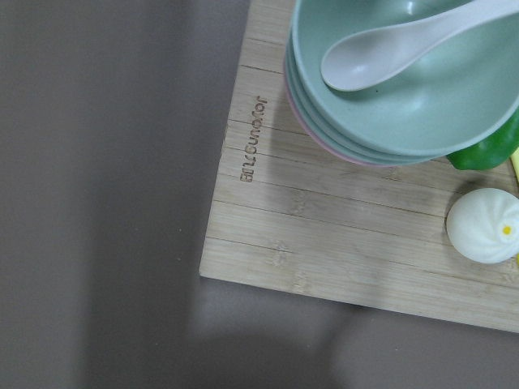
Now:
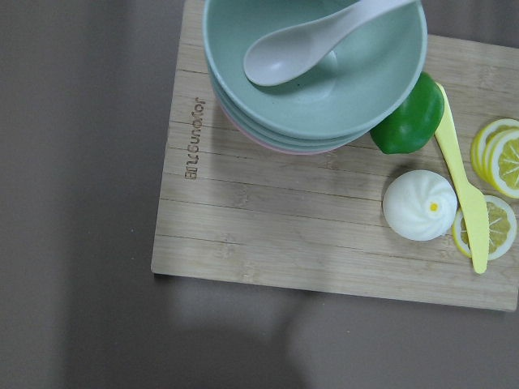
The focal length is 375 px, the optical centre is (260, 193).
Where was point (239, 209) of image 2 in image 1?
[294, 216]
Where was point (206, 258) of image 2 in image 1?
[256, 264]
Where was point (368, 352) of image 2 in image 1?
[416, 372]
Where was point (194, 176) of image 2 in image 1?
[249, 178]
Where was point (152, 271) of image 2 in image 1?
[200, 274]
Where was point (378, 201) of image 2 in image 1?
[441, 217]
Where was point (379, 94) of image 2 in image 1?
[472, 109]
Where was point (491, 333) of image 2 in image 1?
out of view
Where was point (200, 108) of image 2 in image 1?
[261, 107]
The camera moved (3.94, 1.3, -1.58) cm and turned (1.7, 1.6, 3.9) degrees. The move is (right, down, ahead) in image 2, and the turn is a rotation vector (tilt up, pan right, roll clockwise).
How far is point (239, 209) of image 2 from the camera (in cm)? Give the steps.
Match in image 1: (294, 216)
Lens distortion: small
Without the rotation = (294, 216) rotated by (-1.7, -1.6, -3.9) degrees = (285, 225)
Disparity in x = 285 - 239 = 46 px
Pixels from centre = 285 - 260 = 25 px
Depth = (focal length · move right - pixels from centre · move ahead) / disparity = (375 · 3.94 - 25 · (-1.58)) / 46 = (1477.5 - (-39.5)) / 46 = 1517 / 46 = 33.0 cm
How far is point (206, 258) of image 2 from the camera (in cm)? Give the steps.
Match in image 1: (256, 264)
Lens distortion: small
Without the rotation = (256, 264) rotated by (-1.7, -1.6, -3.9) degrees = (251, 276)
Disparity in x = 251 - 206 = 45 px
Pixels from centre = 251 - 260 = -9 px
Depth = (focal length · move right - pixels from centre · move ahead) / disparity = (375 · 3.94 - (-9) · (-1.58)) / 45 = (1477.5 - 14.22) / 45 = 1463.28 / 45 = 32.5 cm
